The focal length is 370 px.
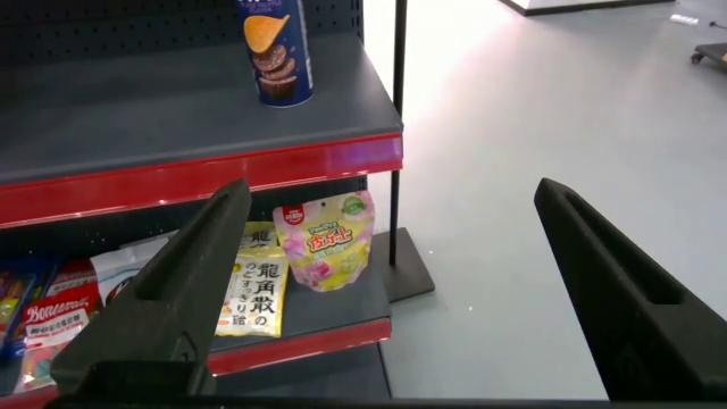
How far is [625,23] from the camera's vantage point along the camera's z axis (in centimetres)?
294.0

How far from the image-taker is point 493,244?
1519mm

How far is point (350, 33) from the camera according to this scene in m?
0.609

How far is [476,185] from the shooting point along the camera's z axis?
174.1 centimetres

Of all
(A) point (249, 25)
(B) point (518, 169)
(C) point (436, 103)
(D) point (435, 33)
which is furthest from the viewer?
(D) point (435, 33)

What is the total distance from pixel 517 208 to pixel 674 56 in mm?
1990

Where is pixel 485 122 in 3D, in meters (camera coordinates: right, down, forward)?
(0.637, -0.446, 2.072)

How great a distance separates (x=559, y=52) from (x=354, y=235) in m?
2.570

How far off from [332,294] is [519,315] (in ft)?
2.770

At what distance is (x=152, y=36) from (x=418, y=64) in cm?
208.2

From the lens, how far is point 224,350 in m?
0.663

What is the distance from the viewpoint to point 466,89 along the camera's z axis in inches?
89.33

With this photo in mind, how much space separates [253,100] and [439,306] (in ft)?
3.516

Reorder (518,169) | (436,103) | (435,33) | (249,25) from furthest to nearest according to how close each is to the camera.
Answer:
(435,33) → (436,103) → (518,169) → (249,25)

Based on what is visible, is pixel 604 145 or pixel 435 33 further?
pixel 435 33

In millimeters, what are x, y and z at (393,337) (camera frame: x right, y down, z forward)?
(84, 436, 1245)

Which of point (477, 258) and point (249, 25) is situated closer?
point (249, 25)

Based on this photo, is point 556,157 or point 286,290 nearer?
point 286,290

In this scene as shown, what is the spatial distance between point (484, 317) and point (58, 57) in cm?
128.7

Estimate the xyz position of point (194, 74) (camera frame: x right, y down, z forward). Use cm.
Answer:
(-23.5, -17.6, 51.3)

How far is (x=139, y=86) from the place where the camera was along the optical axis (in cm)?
48.7

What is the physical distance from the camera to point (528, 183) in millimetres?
1759

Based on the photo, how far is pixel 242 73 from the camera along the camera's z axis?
1.666 ft
